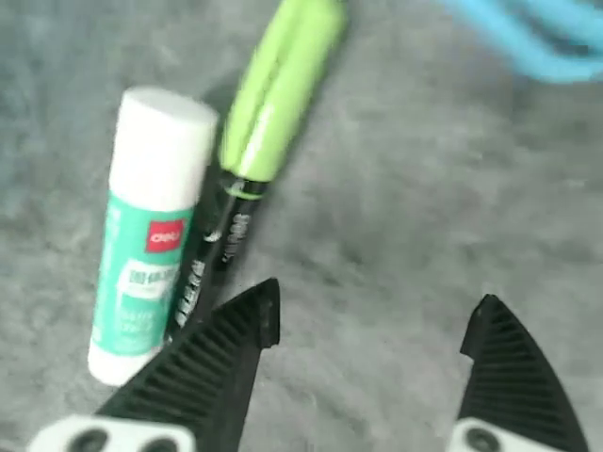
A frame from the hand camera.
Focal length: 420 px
Depth reading at point 88,398?
Roughly 16.0 centimeters.
Point 98,363 and point 121,121: which of them is farther from the lens?
It would be point 98,363.
farther from camera: point 589,326 or point 101,72?
Point 589,326 is the more distant one.
